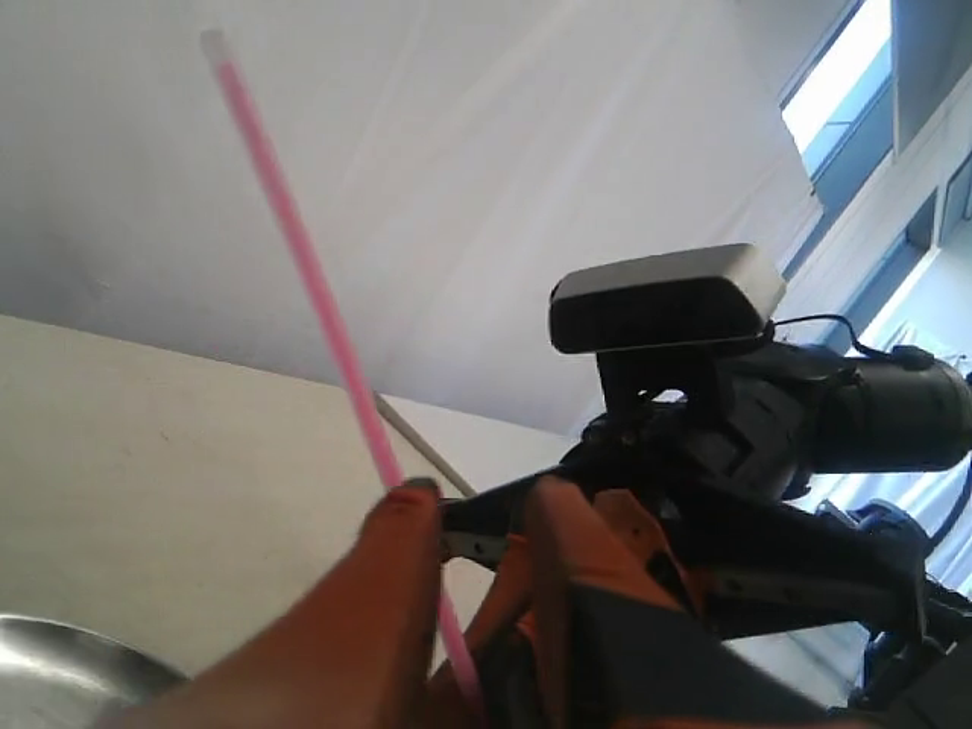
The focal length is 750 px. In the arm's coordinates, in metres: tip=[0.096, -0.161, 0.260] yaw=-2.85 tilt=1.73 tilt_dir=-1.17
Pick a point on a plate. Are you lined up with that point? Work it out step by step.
Plate: pixel (61, 669)
Where the gripper would land, going straight down: below the picture
Gap right in the picture ≈ -0.075 m
Gap up in the picture ≈ 0.253 m
Picture right, in the arm's axes = (cos(yaw), sin(yaw)) = (cos(-2.85), sin(-2.85)) = (-0.958, -0.287)
Picture up, in the arm's axes = (-sin(yaw), cos(yaw)) = (0.287, -0.958)
Move = gap right × picture right + gap up × picture up = -0.075 × (-0.958, -0.287) + 0.253 × (0.287, -0.958) = (0.144, -0.221) m
Goal = tip + move = (0.096, -0.161) + (0.144, -0.221) = (0.240, -0.382) m
Distance to move = √(0.144² + (-0.221)²) = 0.264 m
Lined up (within 0.02 m)? 0.264 ≥ 0.02, so no
